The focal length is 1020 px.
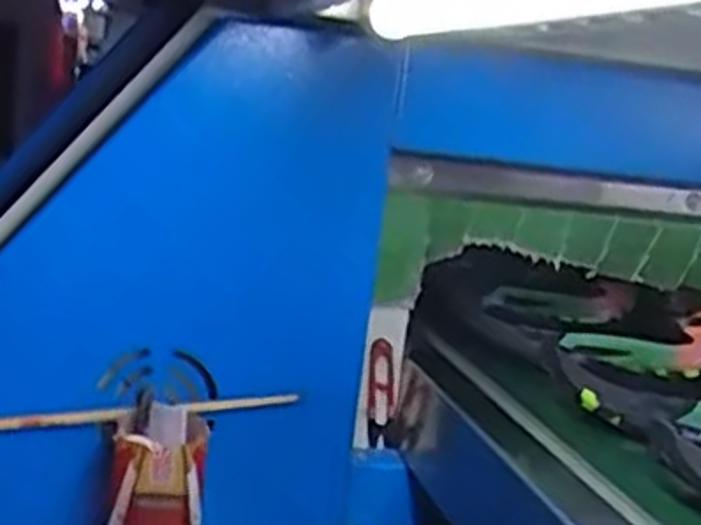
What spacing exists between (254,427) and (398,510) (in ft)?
0.465

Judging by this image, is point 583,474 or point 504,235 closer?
point 583,474

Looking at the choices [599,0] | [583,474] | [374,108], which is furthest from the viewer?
[374,108]

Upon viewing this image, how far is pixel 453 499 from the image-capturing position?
711mm

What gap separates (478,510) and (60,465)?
0.311 m

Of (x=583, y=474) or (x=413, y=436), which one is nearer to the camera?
(x=583, y=474)

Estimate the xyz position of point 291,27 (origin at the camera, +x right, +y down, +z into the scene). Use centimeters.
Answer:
(-4.3, -17.1, 75.0)

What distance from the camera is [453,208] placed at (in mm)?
842

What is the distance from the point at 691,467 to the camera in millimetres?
572

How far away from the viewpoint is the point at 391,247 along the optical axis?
83.0cm

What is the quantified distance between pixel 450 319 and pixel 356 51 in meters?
0.279

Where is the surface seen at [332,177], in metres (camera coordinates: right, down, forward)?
(-0.014, -0.065, 0.786)

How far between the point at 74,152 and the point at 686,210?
50.5 centimetres

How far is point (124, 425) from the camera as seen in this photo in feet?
2.441

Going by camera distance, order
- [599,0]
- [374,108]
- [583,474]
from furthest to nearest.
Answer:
[374,108]
[583,474]
[599,0]

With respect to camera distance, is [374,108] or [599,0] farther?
[374,108]

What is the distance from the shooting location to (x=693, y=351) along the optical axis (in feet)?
2.932

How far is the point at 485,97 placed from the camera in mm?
1155

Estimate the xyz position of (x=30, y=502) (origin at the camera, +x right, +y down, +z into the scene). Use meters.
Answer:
(-0.237, 0.178, 0.756)

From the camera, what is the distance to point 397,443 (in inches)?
33.18

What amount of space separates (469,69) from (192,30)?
42.8 centimetres

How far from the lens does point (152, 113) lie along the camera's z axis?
81.6 centimetres

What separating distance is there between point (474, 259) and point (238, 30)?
0.562 m
